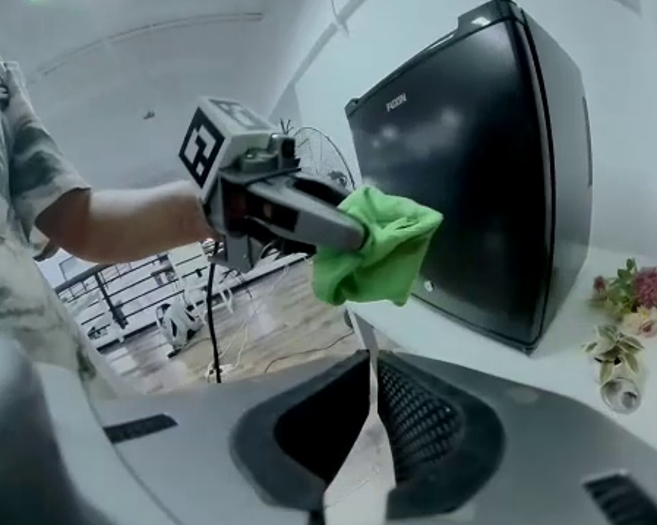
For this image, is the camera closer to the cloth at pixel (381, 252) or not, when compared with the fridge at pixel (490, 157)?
yep

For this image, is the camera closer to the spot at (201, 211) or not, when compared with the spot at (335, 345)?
yep

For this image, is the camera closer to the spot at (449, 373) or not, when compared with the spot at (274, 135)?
yep

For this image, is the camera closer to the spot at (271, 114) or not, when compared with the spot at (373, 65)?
nope

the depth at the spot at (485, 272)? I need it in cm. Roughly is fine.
28

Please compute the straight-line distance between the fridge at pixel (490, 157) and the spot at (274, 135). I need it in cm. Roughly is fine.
24

